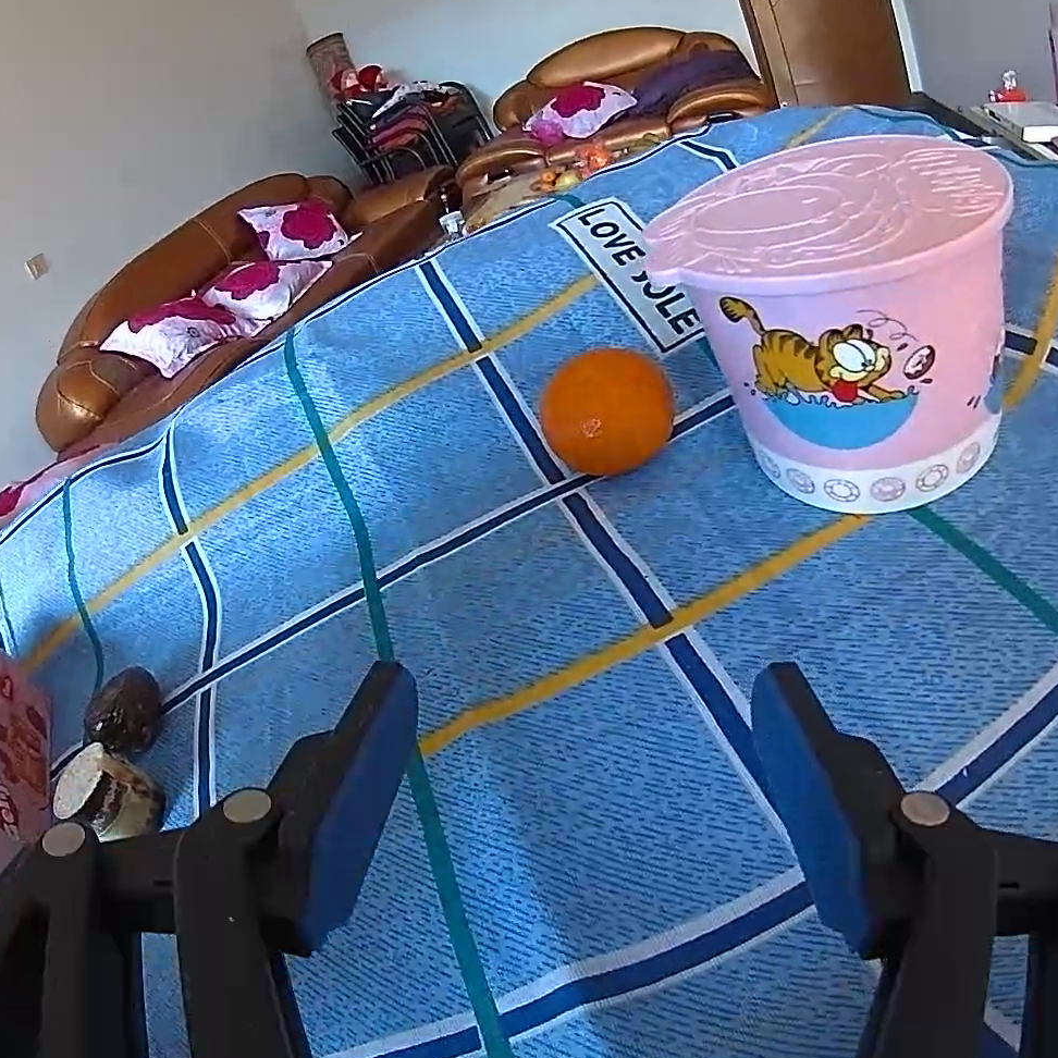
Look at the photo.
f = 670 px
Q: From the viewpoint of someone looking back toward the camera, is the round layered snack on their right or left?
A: Right
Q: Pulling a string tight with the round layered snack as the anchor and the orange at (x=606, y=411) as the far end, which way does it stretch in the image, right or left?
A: Right
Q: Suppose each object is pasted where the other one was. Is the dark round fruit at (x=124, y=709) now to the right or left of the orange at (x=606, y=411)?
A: Right
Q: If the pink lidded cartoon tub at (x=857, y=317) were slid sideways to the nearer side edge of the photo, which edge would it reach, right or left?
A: Right
